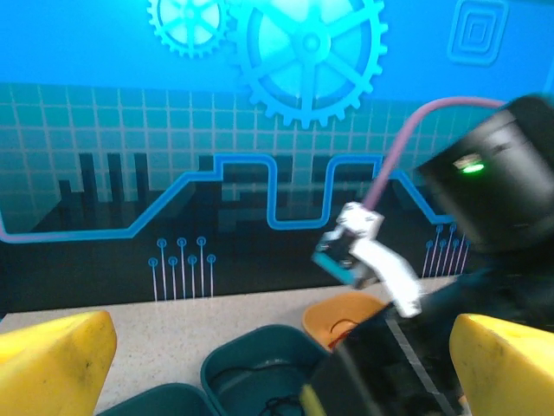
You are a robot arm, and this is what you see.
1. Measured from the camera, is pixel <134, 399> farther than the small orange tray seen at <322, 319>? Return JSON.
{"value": false}
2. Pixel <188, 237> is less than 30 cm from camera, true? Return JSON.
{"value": false}
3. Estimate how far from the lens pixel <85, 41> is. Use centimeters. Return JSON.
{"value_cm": 50.3}
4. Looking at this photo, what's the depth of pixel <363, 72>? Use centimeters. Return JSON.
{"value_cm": 61.7}
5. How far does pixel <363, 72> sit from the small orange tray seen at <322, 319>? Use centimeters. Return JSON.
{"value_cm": 45.2}
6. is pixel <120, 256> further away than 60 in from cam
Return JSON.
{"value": false}
